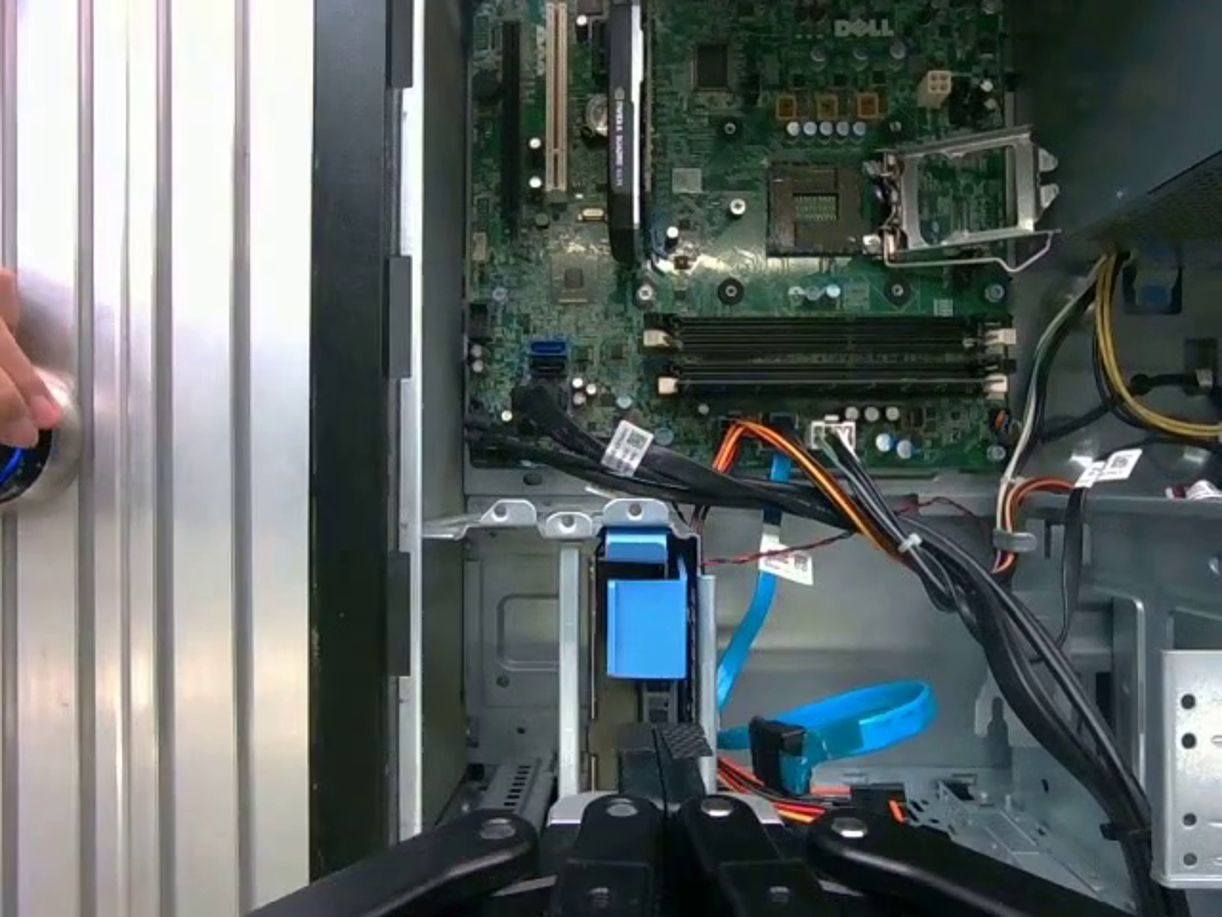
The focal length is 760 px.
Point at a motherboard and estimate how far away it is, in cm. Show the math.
Pixel: (739, 201)
Edges: (470, 236), (1012, 236)
Size in the image = 1012 − 470 = 542 px
Actual size ≈ 23.4 cm
Depth = focal length × actual size / size in the image = 760 × 23.4 / 542 = 32.8 cm
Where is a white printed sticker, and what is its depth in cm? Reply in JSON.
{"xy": [631, 444], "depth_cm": 27.2}
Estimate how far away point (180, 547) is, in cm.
37.0
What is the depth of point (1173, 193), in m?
0.258
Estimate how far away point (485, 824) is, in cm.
10.9
